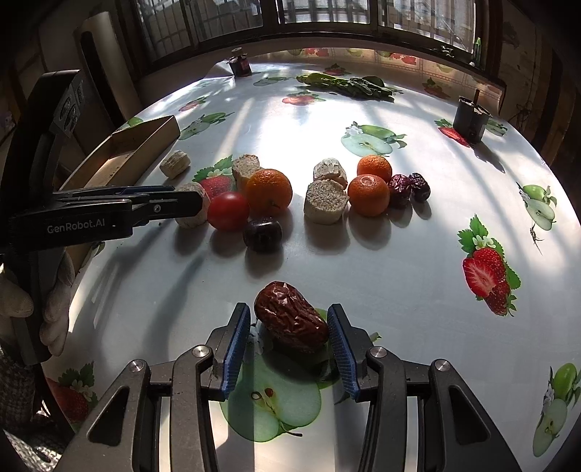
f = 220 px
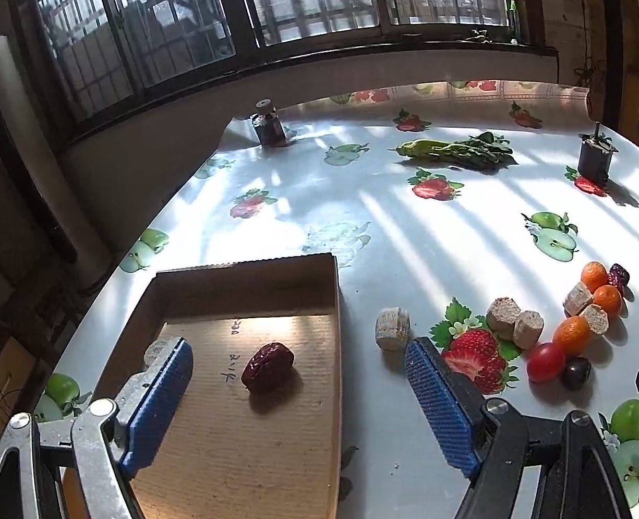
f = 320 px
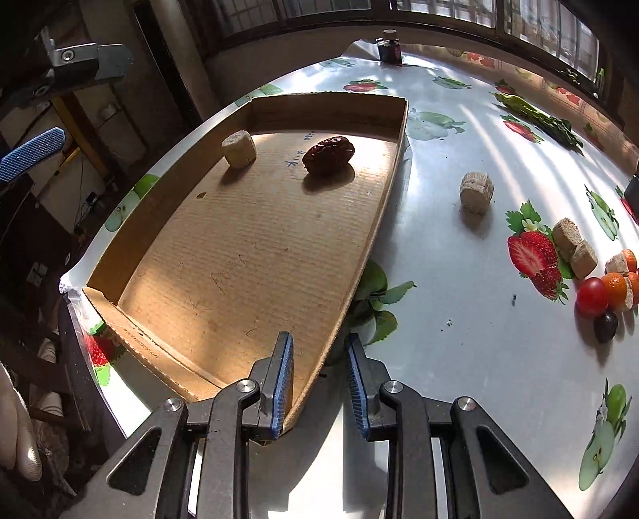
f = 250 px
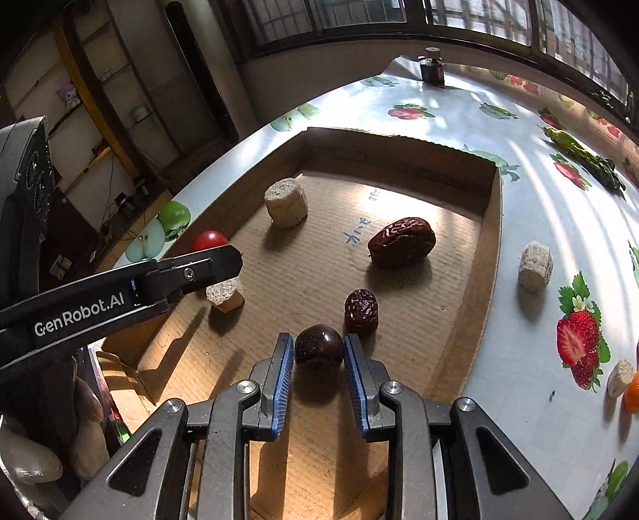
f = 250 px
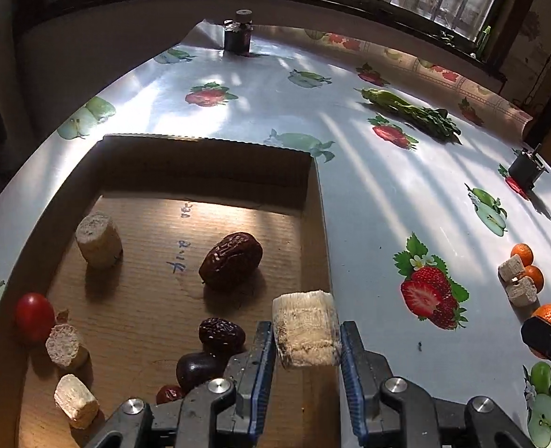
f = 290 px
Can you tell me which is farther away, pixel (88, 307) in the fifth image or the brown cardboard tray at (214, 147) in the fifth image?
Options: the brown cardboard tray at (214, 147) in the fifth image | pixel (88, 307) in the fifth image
the brown cardboard tray at (214, 147) in the fifth image
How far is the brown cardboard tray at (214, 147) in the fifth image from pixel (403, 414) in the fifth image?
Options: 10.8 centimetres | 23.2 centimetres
23.2 centimetres
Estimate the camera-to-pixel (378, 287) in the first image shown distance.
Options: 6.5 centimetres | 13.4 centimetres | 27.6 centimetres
13.4 centimetres
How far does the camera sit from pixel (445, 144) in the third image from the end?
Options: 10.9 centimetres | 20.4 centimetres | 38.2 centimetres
20.4 centimetres
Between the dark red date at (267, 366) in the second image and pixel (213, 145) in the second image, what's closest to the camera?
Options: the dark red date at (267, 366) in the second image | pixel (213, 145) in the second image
the dark red date at (267, 366) in the second image
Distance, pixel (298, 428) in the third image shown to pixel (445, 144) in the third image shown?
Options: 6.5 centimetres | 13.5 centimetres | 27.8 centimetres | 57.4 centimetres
27.8 centimetres
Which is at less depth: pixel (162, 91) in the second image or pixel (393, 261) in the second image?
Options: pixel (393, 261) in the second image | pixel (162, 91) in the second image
pixel (393, 261) in the second image
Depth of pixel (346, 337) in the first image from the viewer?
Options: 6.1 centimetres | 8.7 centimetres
8.7 centimetres
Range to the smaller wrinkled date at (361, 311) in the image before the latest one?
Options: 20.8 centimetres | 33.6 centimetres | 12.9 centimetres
12.9 centimetres
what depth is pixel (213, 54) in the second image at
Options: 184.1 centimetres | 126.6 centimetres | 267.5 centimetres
126.6 centimetres
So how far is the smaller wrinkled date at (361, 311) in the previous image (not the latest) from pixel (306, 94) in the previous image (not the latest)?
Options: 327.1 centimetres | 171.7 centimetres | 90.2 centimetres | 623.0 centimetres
171.7 centimetres
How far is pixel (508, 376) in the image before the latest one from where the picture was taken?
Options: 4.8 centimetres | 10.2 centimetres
10.2 centimetres
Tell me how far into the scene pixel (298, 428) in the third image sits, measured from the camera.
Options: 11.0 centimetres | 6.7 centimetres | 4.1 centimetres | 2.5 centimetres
11.0 centimetres
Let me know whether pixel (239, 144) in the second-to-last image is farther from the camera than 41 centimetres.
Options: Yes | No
No
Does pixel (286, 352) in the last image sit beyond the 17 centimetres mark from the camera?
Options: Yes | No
No
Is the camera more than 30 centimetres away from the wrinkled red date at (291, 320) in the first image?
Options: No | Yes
No
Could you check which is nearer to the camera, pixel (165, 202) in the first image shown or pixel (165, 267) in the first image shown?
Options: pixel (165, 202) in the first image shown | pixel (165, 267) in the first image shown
pixel (165, 202) in the first image shown
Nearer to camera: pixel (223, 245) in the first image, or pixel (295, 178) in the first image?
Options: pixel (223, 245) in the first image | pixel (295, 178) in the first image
pixel (223, 245) in the first image
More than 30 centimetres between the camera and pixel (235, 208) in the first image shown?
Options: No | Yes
No
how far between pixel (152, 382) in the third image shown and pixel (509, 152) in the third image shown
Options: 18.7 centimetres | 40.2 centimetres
40.2 centimetres
